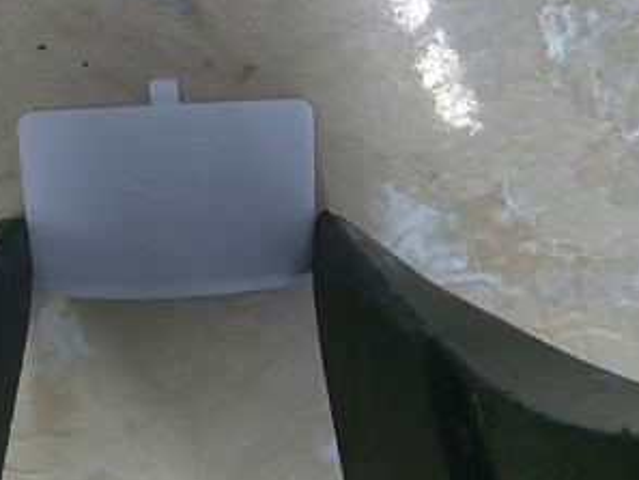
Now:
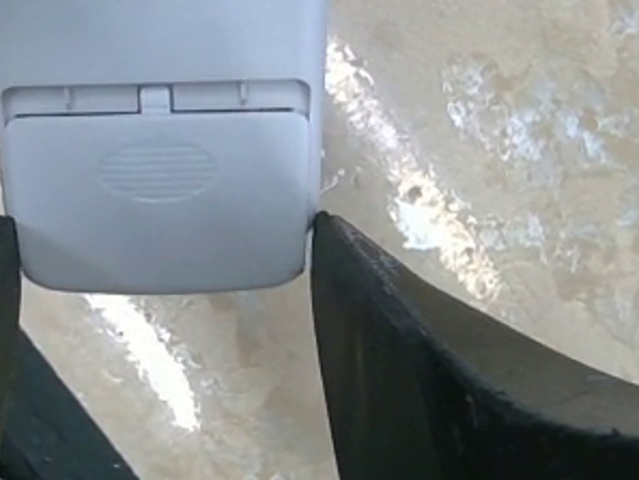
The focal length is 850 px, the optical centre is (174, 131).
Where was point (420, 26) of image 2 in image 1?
out of view
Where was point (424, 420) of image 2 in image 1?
on the gripper
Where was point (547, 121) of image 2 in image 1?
out of view
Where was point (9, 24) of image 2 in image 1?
moved
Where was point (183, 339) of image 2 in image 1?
out of view
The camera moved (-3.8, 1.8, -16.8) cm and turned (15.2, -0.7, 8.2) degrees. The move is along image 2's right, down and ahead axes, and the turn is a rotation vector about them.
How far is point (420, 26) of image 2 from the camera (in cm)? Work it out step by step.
Match in image 1: out of view, so can't triangulate
Depth by eye ≈ 30.2 cm
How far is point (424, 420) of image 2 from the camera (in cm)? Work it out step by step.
Match in image 1: it moves with the camera, so can't triangulate
Depth by eye ≈ 8.1 cm
